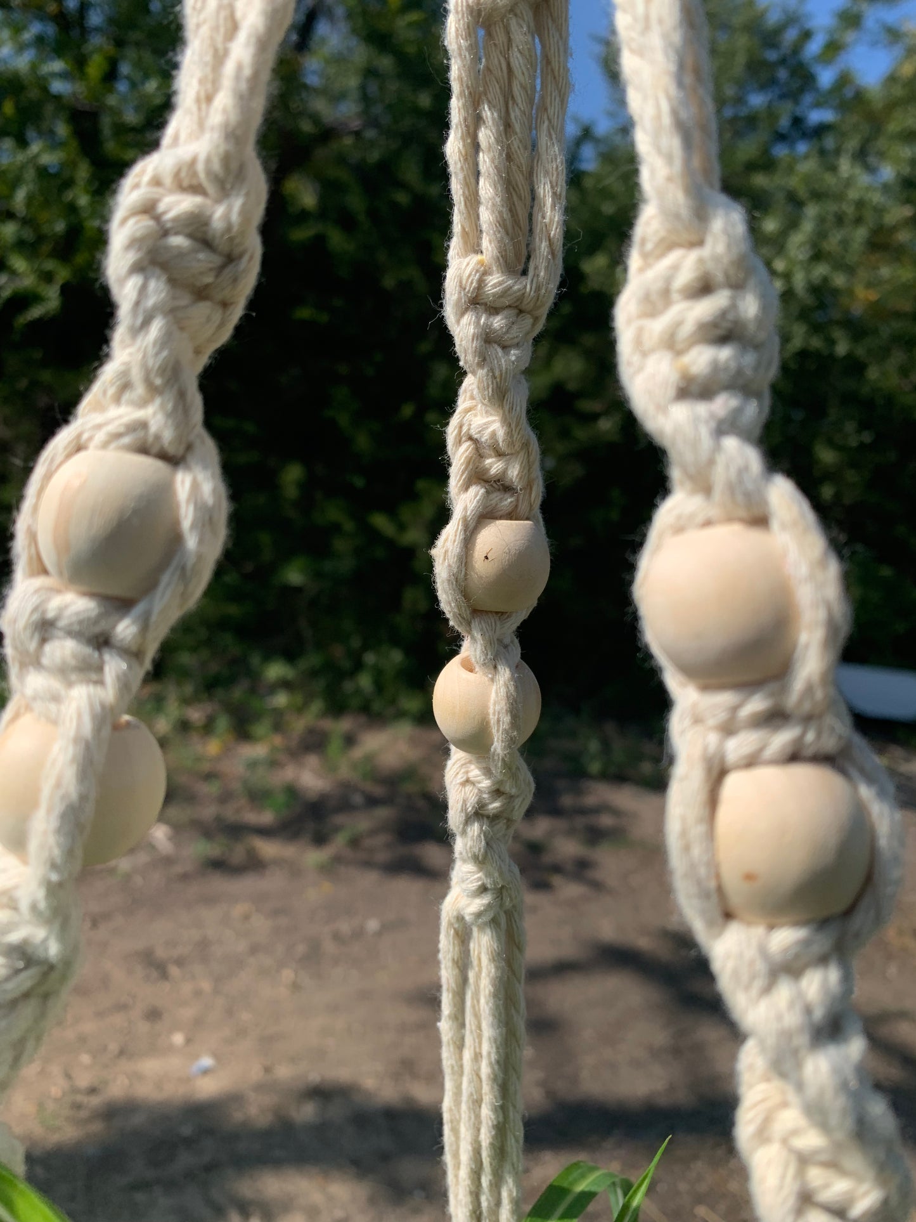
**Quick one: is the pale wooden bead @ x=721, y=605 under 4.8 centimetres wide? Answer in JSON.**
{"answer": true}

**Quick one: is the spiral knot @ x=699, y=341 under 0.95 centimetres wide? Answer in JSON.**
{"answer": false}

